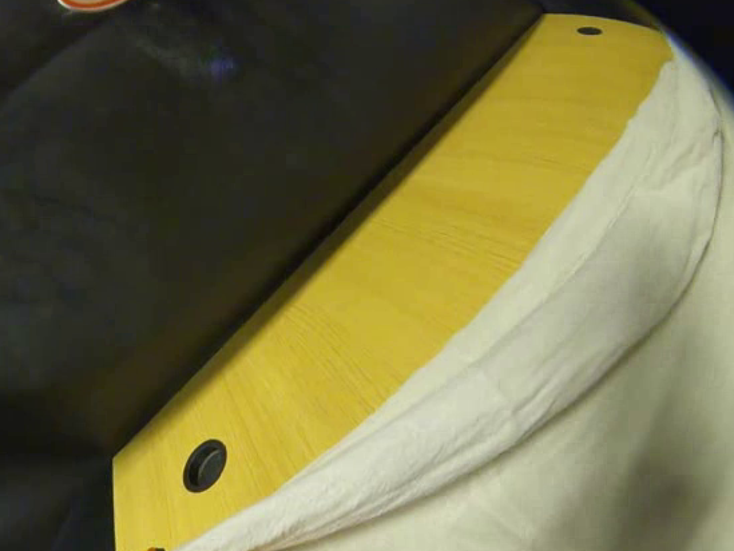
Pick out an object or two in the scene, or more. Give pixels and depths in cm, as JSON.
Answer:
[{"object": "yellow wooden table", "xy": [393, 277], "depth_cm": 35.4}]

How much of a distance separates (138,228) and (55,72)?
0.527ft

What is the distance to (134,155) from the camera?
0.932 ft

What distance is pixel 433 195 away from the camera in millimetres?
407

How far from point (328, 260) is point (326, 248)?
23 mm

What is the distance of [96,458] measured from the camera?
1.154 feet

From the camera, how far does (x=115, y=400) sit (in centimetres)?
33.5

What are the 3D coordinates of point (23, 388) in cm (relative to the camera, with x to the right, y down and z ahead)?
(-28.4, 10.1, 26.1)

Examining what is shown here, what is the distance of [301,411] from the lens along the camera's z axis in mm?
296

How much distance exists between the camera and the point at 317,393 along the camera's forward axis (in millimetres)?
301

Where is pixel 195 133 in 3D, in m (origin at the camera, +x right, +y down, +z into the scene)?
(-0.123, -0.136, 0.313)

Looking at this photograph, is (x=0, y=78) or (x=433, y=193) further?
(x=433, y=193)

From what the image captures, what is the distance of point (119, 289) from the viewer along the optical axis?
30.5 centimetres

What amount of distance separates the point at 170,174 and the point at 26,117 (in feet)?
0.412

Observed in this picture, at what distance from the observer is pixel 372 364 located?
0.296 metres

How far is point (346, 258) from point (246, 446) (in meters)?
0.211

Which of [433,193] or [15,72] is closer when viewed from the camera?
[15,72]

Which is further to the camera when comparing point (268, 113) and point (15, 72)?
point (268, 113)
